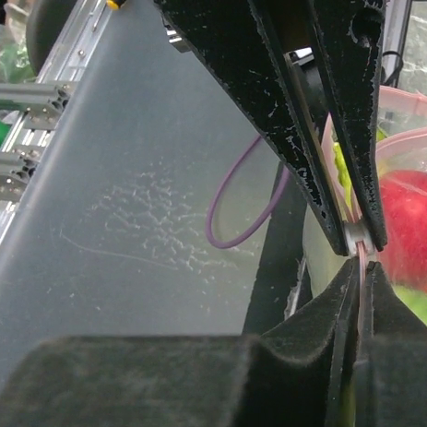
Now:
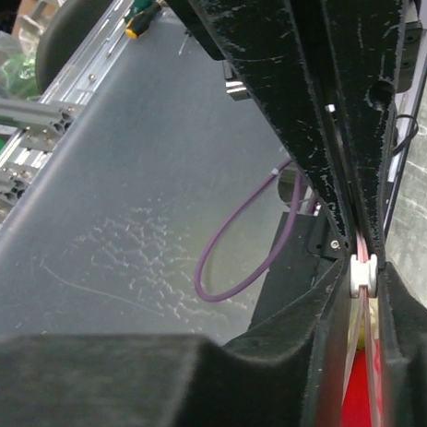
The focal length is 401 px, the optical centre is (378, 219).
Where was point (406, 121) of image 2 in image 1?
[392, 58]
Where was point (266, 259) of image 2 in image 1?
[267, 207]
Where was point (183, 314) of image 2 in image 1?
[196, 265]
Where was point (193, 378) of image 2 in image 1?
on the gripper
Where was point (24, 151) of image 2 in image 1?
[29, 132]
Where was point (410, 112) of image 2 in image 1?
[396, 48]
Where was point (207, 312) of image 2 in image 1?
[217, 261]
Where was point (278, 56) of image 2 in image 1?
moved
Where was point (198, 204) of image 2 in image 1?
[198, 163]
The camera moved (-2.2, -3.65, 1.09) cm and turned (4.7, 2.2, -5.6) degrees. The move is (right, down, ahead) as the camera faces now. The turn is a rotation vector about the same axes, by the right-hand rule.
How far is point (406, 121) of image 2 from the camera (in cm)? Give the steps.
Same point in image 1: (392, 58)
Lens distortion: small
Without the rotation = (392, 58) rotated by (-4.7, -2.2, 5.6) degrees = (390, 97)
Disparity in y = 97 - 121 = -24 px
Pixels from centre = 97 - 219 = -122 px
Depth = (focal length · move down - pixels from centre · move ahead) / disparity = (401 · (-3.65) - (-122) · 1.09) / (-24) = (-1463.65 - (-132.98)) / (-24) = -1330.67 / (-24) = 55.4 cm
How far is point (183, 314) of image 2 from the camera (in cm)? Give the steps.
Same point in image 1: (196, 265)
Lens distortion: small
Without the rotation = (196, 265) rotated by (-4.7, -2.2, 5.6) degrees = (170, 280)
Disparity in y = 280 - 314 = -34 px
Pixels from centre = 280 - 219 = 61 px
Depth = (focal length · move down - pixels from centre · move ahead) / disparity = (401 · (-3.65) - 61 · 1.09) / (-34) = (-1463.65 - 66.49) / (-34) = -1530.14 / (-34) = 45.0 cm
